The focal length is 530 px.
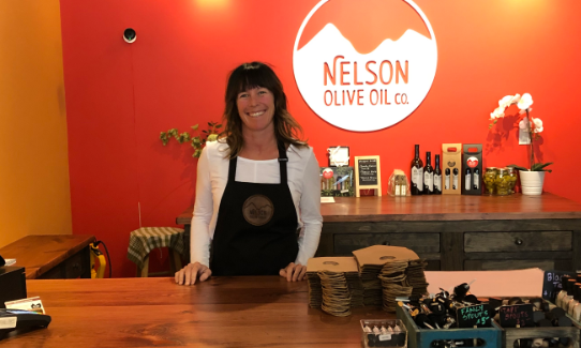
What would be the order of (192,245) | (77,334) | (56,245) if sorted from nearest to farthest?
(77,334), (192,245), (56,245)

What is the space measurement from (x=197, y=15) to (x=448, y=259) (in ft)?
8.02

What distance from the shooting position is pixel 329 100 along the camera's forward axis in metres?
3.92

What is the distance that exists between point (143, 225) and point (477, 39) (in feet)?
9.33

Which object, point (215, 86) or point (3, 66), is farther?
point (215, 86)

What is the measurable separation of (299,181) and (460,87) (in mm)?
2155

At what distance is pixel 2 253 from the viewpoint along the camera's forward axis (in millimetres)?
2858

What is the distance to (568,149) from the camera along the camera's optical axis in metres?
3.92

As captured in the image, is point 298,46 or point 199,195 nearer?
point 199,195

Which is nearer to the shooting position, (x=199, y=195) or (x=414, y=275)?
(x=414, y=275)

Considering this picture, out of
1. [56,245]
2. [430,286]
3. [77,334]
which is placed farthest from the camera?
[56,245]

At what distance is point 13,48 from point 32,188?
2.91 feet

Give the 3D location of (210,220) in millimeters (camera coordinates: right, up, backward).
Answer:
(-351, -203, -2307)

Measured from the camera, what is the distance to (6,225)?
3055 mm

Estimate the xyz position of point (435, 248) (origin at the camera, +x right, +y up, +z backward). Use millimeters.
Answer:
(881, -455, -3214)

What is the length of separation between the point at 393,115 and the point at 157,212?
6.32 feet

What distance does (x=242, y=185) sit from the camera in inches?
86.7

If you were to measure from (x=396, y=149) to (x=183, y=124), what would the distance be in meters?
1.60

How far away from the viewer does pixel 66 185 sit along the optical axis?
3918 mm

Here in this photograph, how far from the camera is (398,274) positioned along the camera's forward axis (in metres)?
1.53

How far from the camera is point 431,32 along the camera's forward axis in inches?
152

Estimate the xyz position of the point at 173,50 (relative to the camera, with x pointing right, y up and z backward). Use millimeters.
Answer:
(-871, 914, -3885)

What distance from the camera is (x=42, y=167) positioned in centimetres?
351
